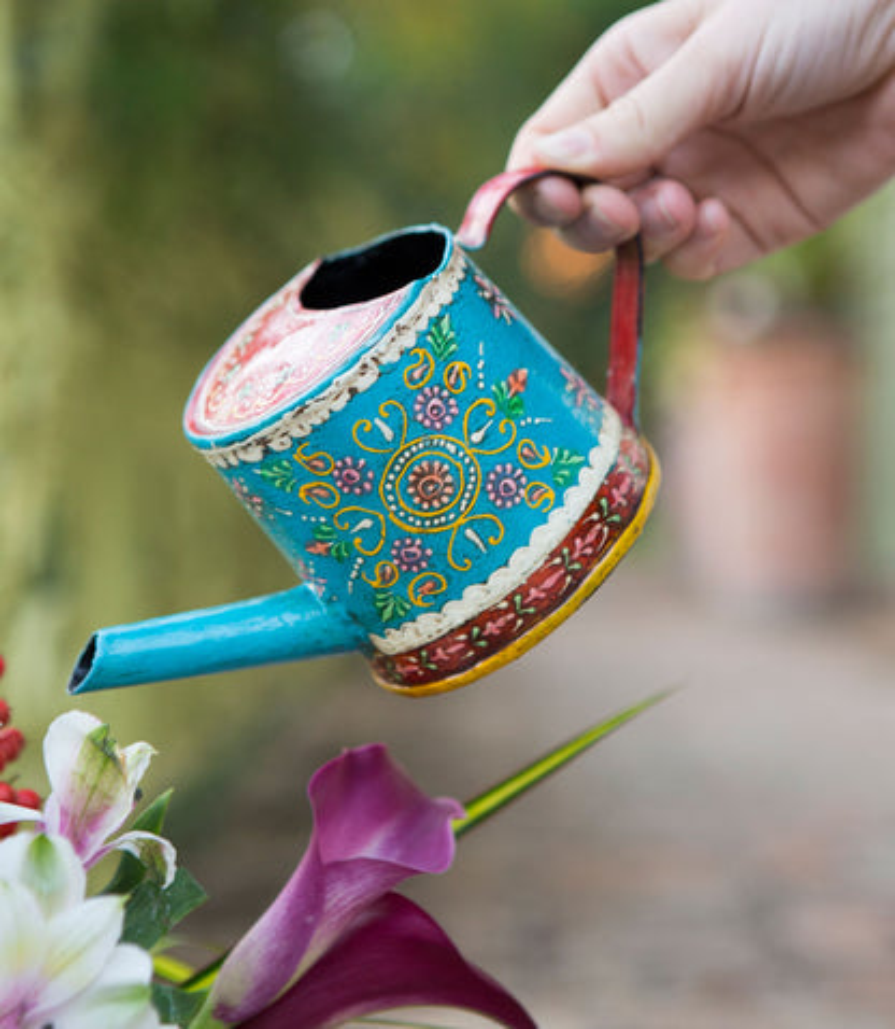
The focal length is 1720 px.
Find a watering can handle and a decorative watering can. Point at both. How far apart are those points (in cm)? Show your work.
Watering can handle: at (620, 287), depth ≈ 56.2 cm
Decorative watering can: at (409, 468), depth ≈ 44.4 cm
Difference in the image plane ≈ 9.1 cm
Depth difference = 56.2 − 44.4 = 11.8 cm
Straight-line distance = √(difference in the image plane² + depth difference²) = √(9.1² + 11.8²) = 14.9 cm
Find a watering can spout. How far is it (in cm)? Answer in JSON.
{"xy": [216, 640], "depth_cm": 45.9}
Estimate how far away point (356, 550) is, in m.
0.454
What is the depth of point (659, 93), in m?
0.563
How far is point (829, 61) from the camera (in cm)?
61.4
